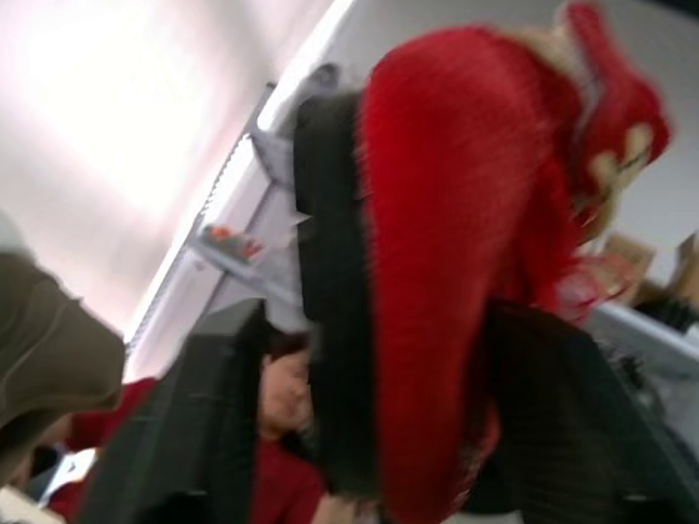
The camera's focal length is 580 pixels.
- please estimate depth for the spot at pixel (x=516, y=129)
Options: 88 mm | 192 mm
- 88 mm
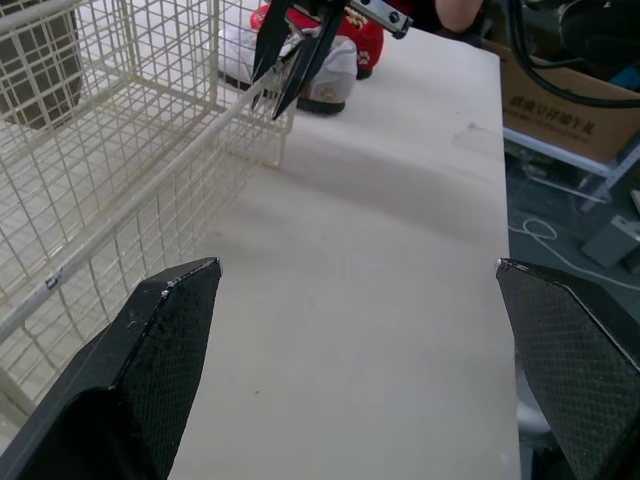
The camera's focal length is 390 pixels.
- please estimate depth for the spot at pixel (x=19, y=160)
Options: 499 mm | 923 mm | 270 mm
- 270 mm
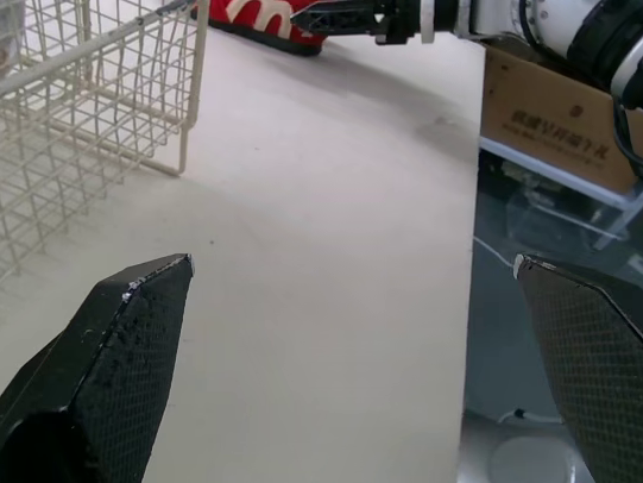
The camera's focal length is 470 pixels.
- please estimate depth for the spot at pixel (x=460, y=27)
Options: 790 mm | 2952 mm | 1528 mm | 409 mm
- 409 mm
